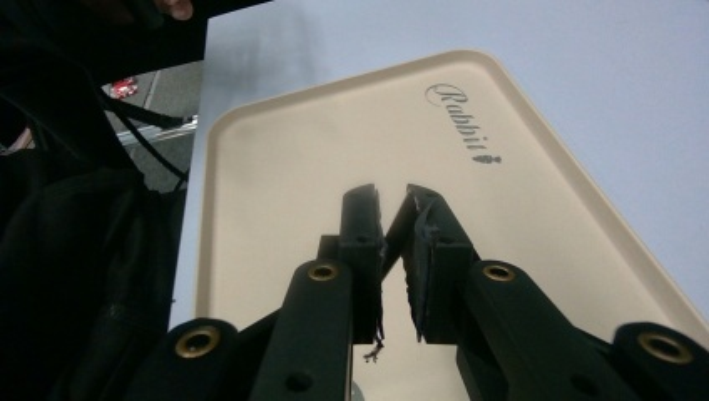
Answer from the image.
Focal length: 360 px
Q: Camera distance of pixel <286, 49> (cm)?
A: Looks like 40.5 centimetres.
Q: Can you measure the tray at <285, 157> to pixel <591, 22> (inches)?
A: I'd say 12.5 inches.
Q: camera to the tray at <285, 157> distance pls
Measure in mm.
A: Close to 303 millimetres.
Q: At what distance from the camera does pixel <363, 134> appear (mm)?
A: It's roughly 304 millimetres from the lens.
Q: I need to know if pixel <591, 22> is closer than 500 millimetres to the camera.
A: yes
